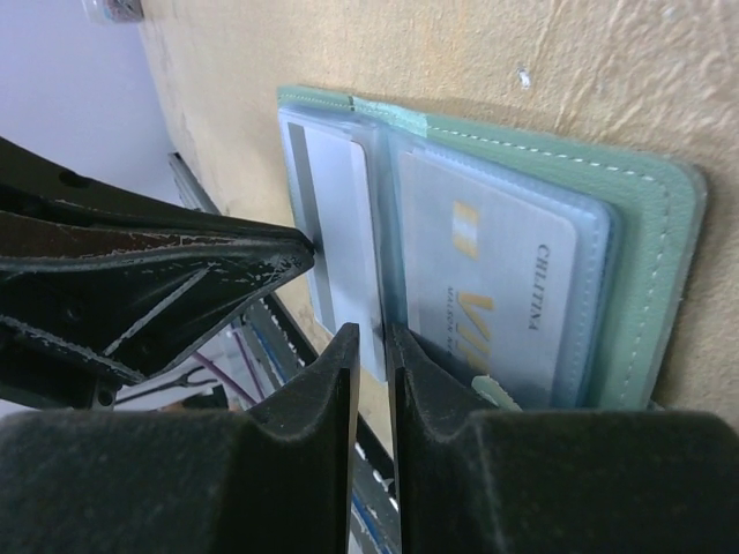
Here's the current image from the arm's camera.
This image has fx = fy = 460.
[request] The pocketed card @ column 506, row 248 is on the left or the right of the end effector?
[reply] Right, that's it.
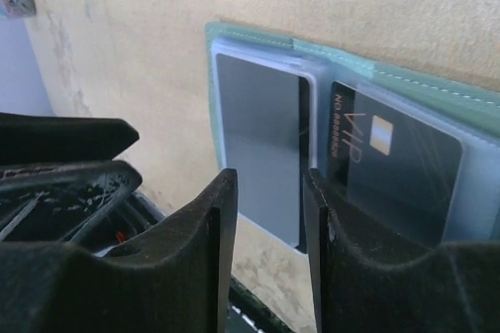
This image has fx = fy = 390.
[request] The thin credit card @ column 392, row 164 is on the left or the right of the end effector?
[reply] Right, that's it.
